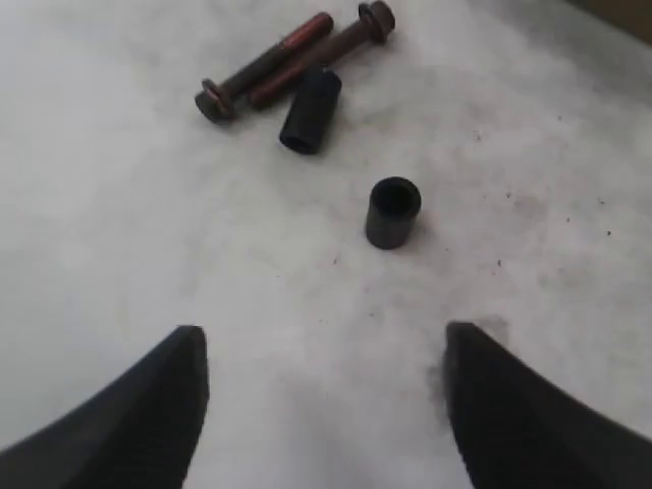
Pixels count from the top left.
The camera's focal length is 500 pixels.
Prompt: Tell me the distance from the viewpoint to the short black cylindrical sleeve at pixel (x=394, y=211). [mm] Roughly is fine.
Response: Approximately 187 mm.

Prompt: Would the surface at (x=526, y=19) be farther from the viewpoint than the surface at (x=141, y=368)?
Response: Yes

Prompt: The surface at (x=330, y=368) or the surface at (x=229, y=110): which one is nearer the camera?
Response: The surface at (x=330, y=368), I think.

Prompt: Which of the surface at (x=327, y=460) and the surface at (x=240, y=40) is the camera farther from?
Response: The surface at (x=240, y=40) is further.

